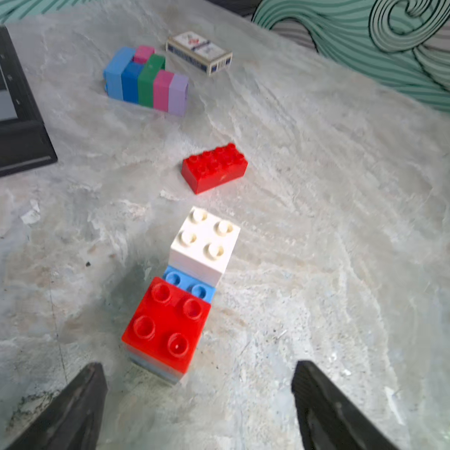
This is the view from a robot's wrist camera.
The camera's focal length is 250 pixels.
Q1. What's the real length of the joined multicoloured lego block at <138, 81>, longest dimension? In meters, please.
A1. 0.101 metres

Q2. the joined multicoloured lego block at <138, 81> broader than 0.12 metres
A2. no

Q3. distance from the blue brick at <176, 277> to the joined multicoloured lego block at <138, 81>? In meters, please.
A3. 0.255 metres

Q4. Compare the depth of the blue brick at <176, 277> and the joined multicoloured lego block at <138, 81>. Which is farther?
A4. the joined multicoloured lego block

